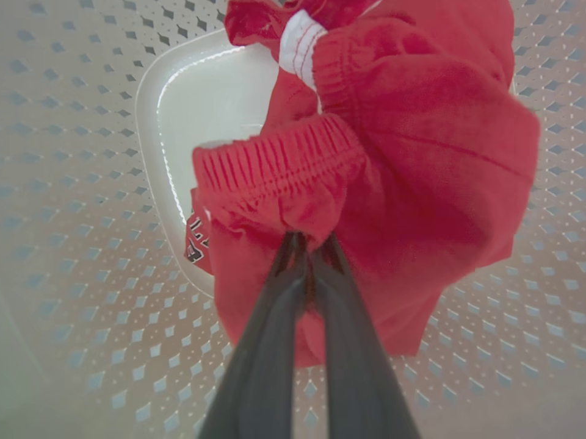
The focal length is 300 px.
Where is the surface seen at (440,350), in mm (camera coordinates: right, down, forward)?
(85, 77, 169)

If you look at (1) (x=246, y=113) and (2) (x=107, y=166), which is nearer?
(2) (x=107, y=166)

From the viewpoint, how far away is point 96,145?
15.6 cm

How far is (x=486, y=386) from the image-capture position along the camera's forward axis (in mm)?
142

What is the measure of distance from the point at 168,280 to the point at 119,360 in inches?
2.22

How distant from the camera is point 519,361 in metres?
0.15

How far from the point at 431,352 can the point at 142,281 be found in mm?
174

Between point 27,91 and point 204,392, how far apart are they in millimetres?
159

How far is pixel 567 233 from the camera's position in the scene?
18.0 cm

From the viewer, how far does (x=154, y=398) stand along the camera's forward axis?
15.3 cm

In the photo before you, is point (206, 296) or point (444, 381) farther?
point (206, 296)

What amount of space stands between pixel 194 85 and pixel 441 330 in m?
0.23

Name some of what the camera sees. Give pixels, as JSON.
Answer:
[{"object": "red garment", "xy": [416, 152]}]

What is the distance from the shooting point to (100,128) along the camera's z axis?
156 millimetres

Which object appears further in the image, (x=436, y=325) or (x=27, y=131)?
(x=436, y=325)

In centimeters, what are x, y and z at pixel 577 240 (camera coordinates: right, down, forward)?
(17.9, 1.4, 17.4)

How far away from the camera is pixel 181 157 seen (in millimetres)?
213

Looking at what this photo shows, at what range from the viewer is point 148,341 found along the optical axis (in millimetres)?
171
